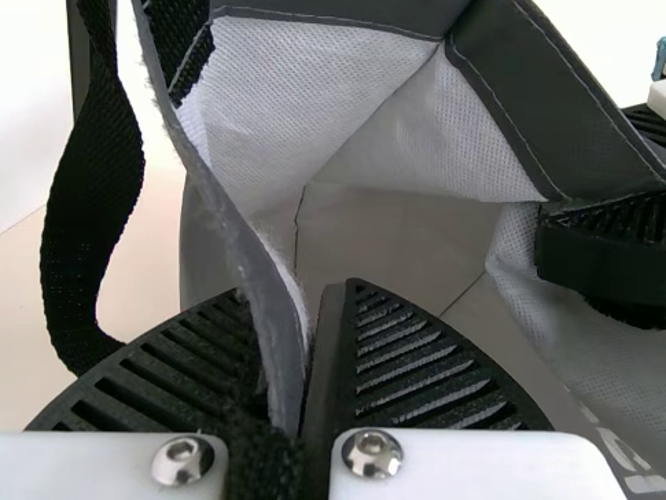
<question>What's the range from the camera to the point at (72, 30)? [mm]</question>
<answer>~353 millimetres</answer>
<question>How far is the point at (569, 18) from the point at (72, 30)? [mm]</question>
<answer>~585 millimetres</answer>
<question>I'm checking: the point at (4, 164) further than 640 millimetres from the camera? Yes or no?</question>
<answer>no</answer>
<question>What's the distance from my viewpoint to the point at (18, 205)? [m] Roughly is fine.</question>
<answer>~0.43 metres</answer>
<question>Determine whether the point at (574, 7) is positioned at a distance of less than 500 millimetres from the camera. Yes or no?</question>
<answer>no</answer>
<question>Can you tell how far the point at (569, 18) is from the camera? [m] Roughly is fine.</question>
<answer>~0.66 metres</answer>
